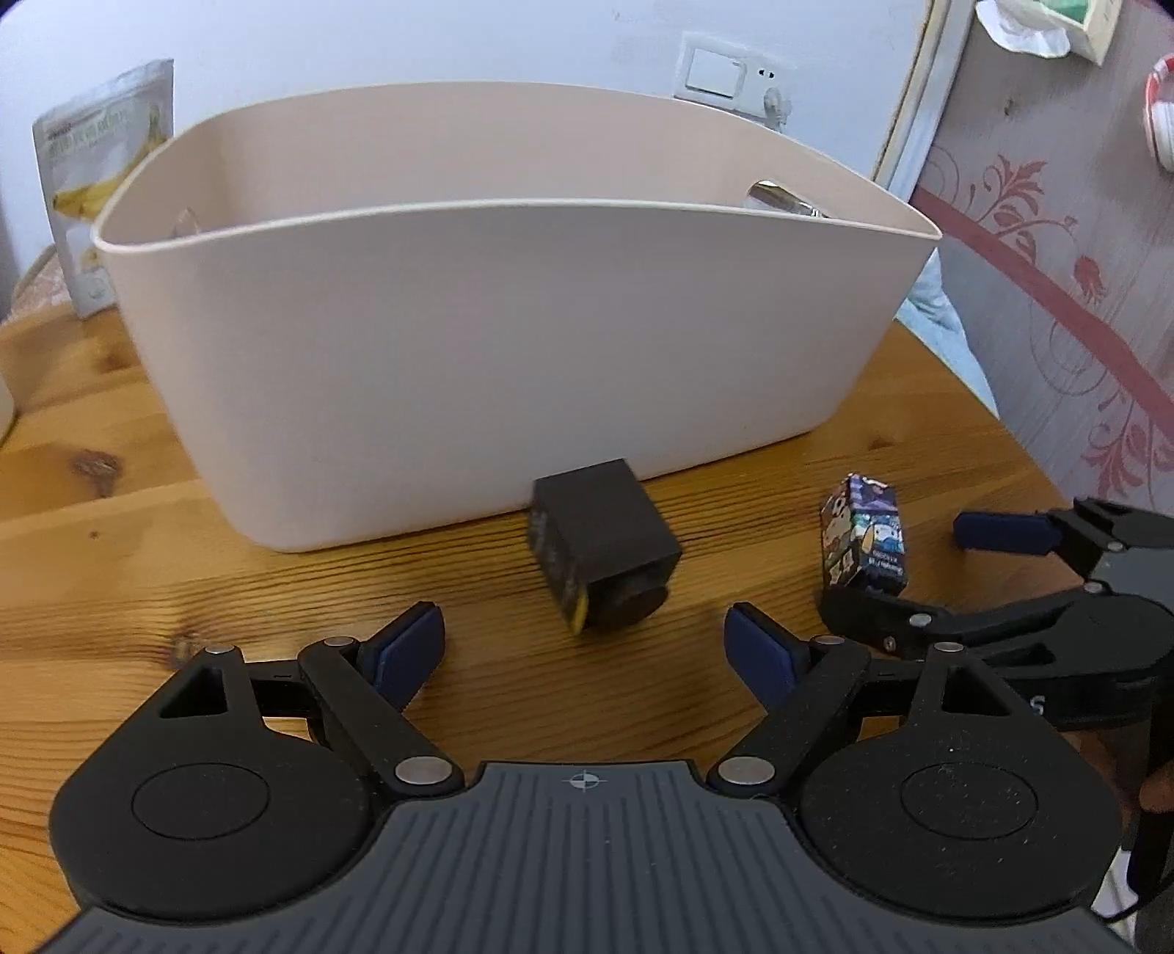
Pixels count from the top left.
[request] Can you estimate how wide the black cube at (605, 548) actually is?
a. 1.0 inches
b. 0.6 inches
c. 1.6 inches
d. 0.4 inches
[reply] c.
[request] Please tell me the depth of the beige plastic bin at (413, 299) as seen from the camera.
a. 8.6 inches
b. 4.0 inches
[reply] b.
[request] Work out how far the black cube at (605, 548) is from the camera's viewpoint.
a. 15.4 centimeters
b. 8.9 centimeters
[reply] a.
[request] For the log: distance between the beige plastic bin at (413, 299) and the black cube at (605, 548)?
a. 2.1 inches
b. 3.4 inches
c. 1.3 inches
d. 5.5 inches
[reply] b.
